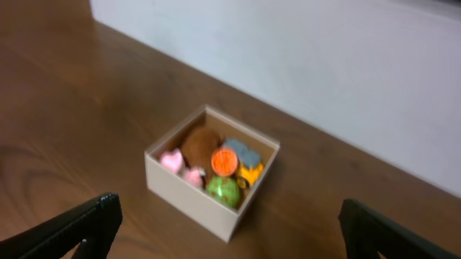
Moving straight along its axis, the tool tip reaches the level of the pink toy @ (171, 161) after 29 cm.
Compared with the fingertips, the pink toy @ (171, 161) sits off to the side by 11 cm left.
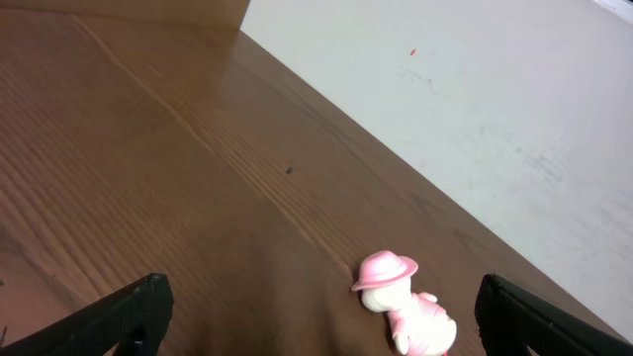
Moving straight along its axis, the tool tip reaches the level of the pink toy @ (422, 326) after 13 cm.
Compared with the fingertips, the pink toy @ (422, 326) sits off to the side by 9 cm right.
